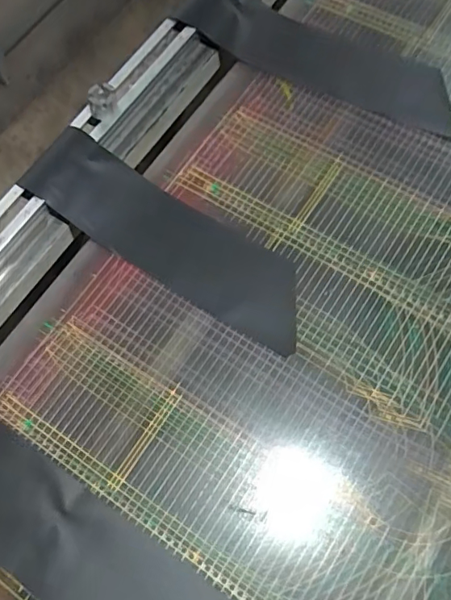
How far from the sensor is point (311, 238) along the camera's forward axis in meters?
0.66

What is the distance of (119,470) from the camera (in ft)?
1.69

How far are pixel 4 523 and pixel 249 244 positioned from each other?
1.454 feet

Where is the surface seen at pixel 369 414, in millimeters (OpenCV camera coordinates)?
(157, 132, 570)

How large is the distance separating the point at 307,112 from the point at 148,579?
2.120 feet

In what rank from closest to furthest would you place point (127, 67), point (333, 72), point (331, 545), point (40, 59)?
point (331, 545) < point (127, 67) < point (333, 72) < point (40, 59)

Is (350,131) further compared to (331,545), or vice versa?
(350,131)

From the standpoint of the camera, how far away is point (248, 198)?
0.67 meters

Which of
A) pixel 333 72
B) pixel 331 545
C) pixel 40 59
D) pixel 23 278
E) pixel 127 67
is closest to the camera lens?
pixel 331 545

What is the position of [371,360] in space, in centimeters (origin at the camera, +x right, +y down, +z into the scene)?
(16.6, 7.4, 59.7)

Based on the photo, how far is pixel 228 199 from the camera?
0.67 meters

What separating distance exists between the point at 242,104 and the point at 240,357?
0.38 meters

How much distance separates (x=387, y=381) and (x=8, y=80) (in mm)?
1520

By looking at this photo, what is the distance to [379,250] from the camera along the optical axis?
670 mm

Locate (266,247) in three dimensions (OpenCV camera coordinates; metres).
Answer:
(0.048, -0.066, 0.653)

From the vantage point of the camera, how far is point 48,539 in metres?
0.48

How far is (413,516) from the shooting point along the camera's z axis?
1.734 feet

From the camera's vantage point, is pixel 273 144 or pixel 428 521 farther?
pixel 273 144

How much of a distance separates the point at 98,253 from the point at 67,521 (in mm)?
326

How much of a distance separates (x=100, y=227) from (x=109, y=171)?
8.1 centimetres

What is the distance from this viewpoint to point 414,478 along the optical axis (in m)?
0.55

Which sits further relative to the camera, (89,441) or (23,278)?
(23,278)

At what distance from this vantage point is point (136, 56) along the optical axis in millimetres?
745
